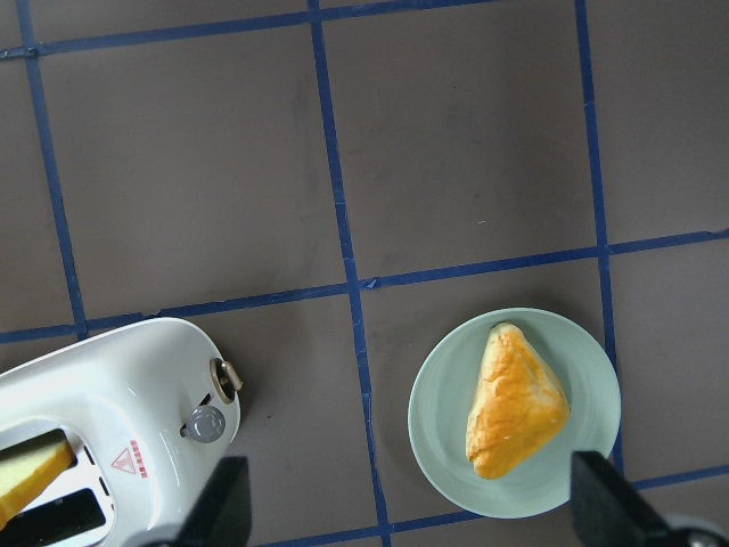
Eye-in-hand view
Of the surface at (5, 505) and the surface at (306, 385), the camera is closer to the surface at (5, 505).
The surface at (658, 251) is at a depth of 50.2cm.
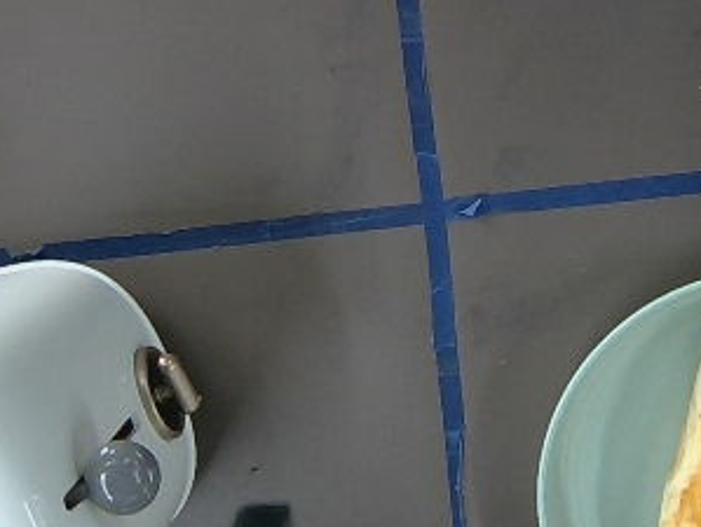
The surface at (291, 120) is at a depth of 47.7cm.
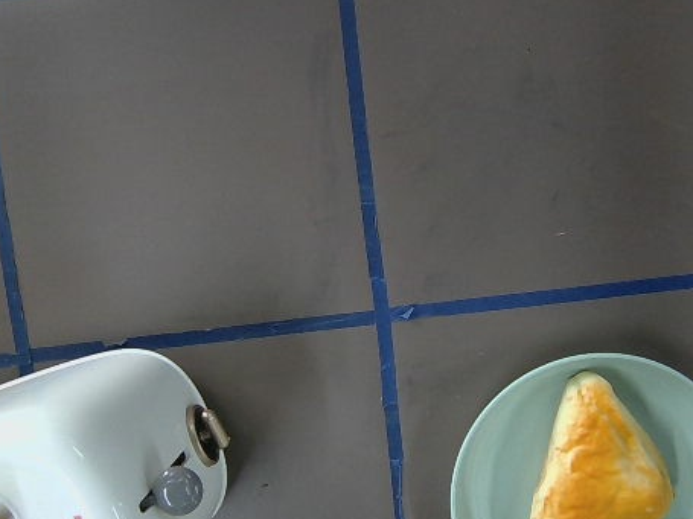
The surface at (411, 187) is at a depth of 47.0cm.
